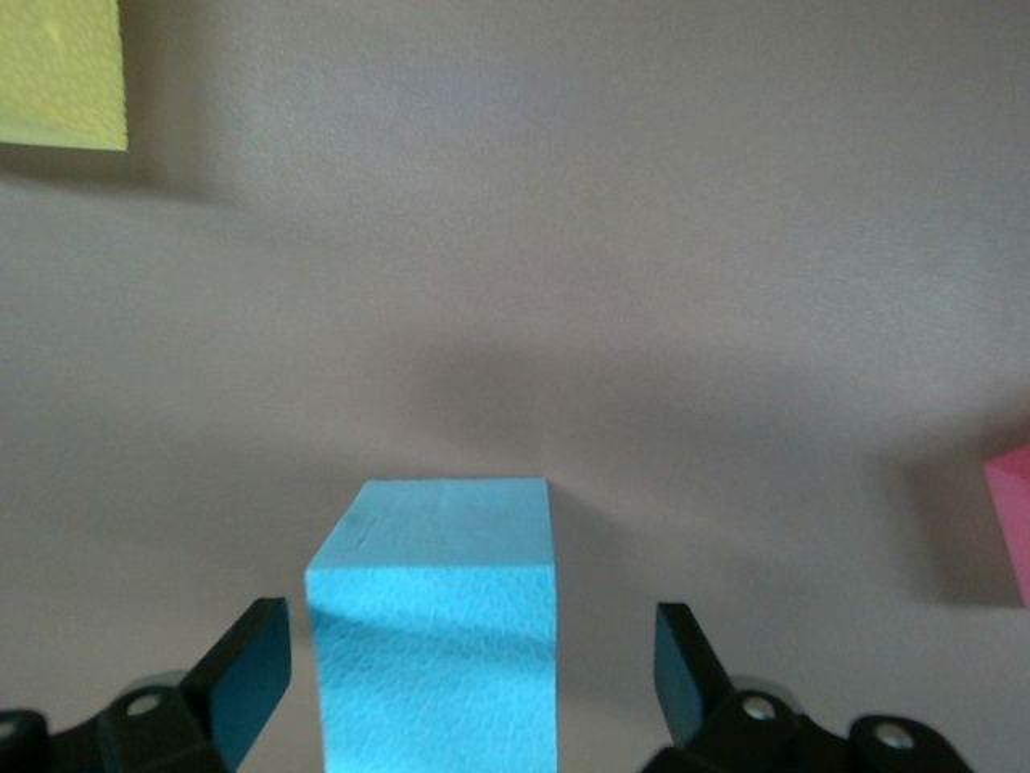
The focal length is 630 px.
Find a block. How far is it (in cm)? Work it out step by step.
Pixel: (435, 603)
Edges: (313, 625), (556, 625)
Size in pixels = 556 - 313 = 243 px
Physical size ≈ 5.7 cm
Depth = focal length × physical size / size in pixels = 630 × 5.7 / 243 = 14.8 cm
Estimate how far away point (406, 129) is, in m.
0.184
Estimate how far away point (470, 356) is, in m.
0.197
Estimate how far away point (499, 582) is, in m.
0.145
